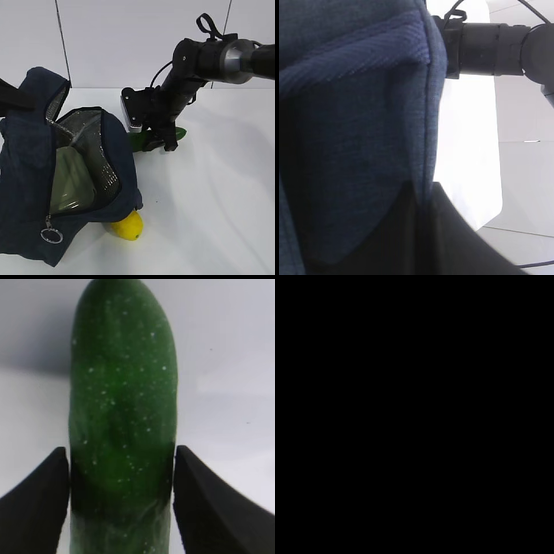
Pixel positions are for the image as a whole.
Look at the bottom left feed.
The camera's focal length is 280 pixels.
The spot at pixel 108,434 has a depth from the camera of 9.5 cm.
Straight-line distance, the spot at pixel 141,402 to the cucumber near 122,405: 0.7 cm.
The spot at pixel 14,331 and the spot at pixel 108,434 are 7.0 cm apart.
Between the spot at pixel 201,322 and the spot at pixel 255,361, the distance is 4.0 cm.
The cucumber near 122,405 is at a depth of 9.4 cm.
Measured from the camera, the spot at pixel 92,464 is 9.8 cm away.
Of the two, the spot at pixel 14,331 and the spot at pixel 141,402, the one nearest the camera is the spot at pixel 141,402.
